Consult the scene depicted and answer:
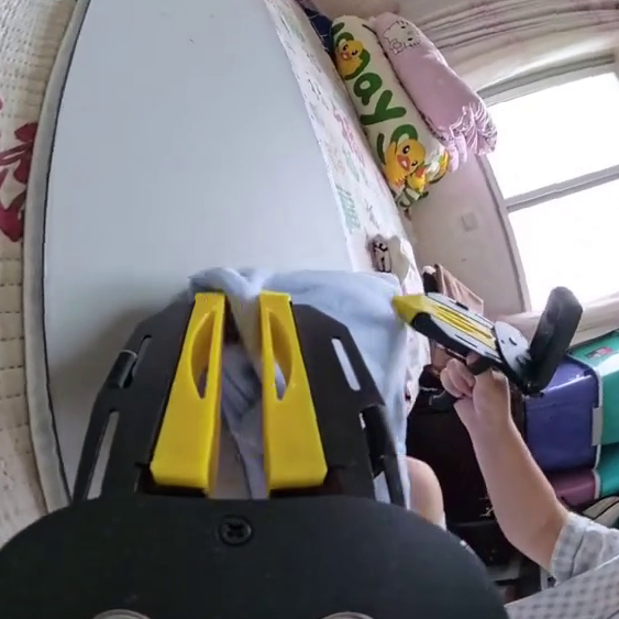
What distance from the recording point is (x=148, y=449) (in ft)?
0.20

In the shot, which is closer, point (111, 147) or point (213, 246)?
point (111, 147)

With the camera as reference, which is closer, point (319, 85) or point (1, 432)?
point (1, 432)

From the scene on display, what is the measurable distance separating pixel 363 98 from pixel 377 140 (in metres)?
0.22

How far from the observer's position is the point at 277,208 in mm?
338

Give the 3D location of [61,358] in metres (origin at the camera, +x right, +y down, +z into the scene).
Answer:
(-0.114, 0.025, 0.111)

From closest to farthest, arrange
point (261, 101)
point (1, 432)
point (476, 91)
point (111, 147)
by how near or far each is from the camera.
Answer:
point (1, 432)
point (111, 147)
point (261, 101)
point (476, 91)

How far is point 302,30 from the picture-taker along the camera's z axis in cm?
95.2

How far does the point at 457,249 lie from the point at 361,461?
1925mm

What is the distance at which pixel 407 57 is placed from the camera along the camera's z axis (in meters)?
1.12

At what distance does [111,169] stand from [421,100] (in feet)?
4.69

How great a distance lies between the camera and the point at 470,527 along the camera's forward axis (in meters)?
1.06

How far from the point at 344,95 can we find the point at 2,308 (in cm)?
146.9

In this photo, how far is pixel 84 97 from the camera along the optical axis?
0.14 metres

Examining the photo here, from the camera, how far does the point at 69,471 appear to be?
101mm

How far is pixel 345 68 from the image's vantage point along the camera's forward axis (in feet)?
4.07

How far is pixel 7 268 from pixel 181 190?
0.14 meters

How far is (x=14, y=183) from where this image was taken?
0.352 feet

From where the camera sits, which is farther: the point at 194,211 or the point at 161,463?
the point at 194,211

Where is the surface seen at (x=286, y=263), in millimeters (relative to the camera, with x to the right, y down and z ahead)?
(-24, -48, 323)

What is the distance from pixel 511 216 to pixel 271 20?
1.81 metres

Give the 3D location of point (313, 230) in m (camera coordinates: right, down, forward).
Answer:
(0.008, -0.106, 0.411)

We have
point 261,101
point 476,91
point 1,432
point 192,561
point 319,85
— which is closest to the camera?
point 192,561
